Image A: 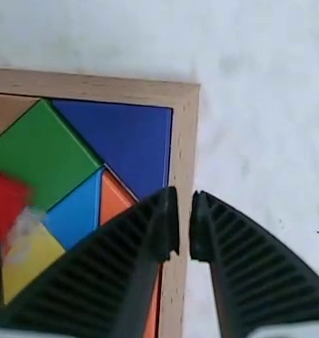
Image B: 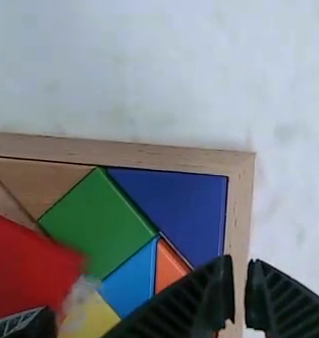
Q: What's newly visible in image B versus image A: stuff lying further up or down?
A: Up
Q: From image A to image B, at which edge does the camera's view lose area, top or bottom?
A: Bottom
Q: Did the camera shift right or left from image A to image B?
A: Left
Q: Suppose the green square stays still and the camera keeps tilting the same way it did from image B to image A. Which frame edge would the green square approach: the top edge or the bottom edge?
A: The top edge
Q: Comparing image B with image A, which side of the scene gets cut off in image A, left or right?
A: Left
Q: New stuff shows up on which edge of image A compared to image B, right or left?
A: Right
